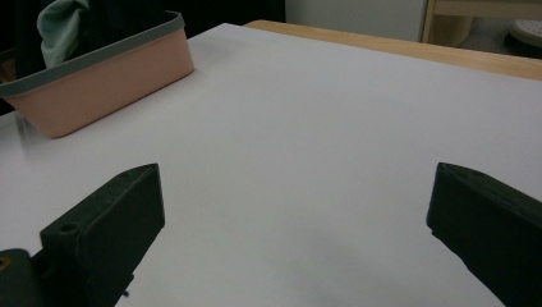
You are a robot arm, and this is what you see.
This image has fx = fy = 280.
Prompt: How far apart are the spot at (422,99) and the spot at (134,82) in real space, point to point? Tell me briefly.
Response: Approximately 0.386 metres.

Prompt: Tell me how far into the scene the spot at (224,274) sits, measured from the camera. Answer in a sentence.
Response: It's roughly 0.192 metres from the lens.

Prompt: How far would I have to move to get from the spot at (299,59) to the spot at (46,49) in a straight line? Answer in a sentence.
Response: They're about 0.370 metres apart.

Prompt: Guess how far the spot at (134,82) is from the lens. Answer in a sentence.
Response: The depth is 0.412 metres.

